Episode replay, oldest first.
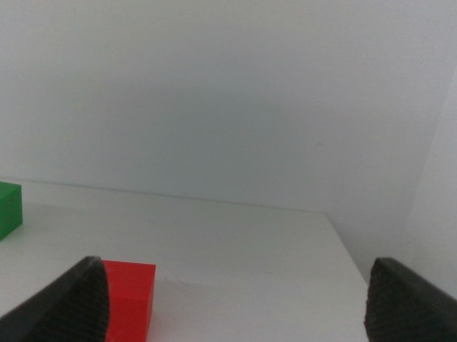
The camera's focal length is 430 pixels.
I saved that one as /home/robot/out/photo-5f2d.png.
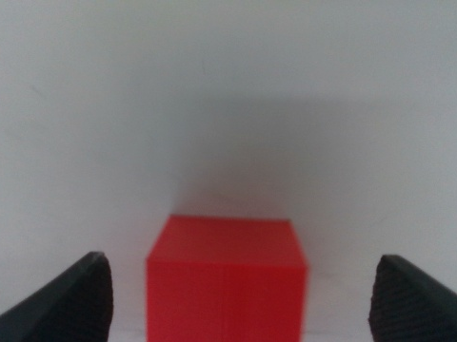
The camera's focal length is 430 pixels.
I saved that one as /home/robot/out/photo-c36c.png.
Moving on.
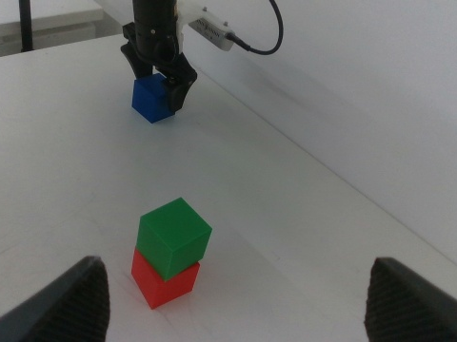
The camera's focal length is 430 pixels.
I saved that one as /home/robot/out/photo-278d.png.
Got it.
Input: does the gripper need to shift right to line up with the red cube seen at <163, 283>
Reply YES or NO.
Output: NO.
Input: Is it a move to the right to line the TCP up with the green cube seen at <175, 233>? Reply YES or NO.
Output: NO.
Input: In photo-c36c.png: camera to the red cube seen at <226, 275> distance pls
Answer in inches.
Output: 5.6in.
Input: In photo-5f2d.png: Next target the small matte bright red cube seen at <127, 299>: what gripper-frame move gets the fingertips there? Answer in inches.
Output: Left 3.1in; down 5.6in; forward 7.2in.
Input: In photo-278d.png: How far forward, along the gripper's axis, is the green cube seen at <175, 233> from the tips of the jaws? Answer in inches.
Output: 10.2in.
